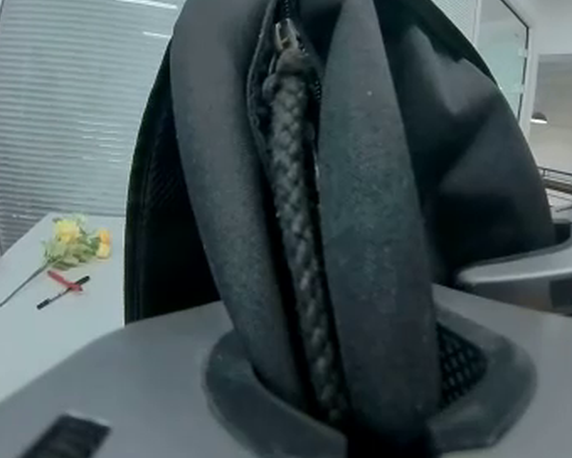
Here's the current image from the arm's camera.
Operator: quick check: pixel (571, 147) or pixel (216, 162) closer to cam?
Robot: Going with pixel (216, 162).
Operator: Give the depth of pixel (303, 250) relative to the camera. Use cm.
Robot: It's about 7.6 cm away.
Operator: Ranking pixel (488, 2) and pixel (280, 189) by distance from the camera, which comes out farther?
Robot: Pixel (488, 2) is further away.
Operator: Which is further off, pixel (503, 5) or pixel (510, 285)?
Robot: Pixel (503, 5) is deeper.
